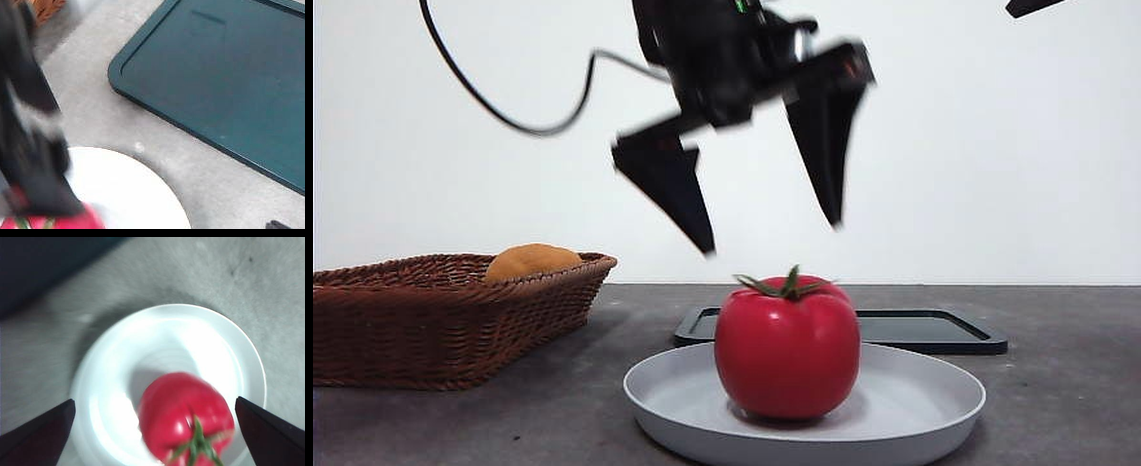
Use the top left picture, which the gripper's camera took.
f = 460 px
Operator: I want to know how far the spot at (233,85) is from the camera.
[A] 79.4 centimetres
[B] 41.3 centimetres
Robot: [B]
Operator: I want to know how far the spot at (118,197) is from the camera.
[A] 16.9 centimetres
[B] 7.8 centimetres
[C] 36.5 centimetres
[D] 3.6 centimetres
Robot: [C]
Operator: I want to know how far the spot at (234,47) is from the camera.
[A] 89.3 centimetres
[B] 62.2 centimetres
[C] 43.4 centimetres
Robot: [C]
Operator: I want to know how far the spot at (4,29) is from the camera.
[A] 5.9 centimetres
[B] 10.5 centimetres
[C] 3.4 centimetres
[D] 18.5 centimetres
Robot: [D]
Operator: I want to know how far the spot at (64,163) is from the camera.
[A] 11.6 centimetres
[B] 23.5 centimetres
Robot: [B]
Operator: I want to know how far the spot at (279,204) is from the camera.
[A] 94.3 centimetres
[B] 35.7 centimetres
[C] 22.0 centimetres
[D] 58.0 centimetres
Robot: [B]
